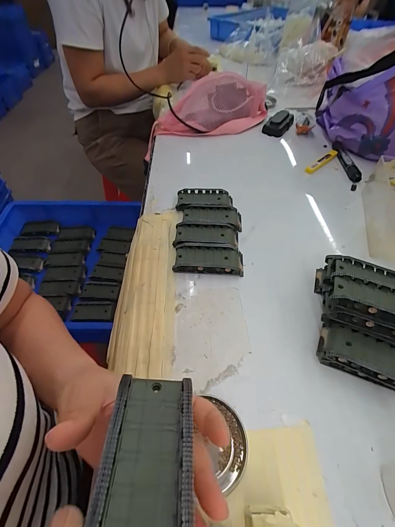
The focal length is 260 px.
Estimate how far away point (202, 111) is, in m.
0.57
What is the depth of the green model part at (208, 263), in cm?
37.2
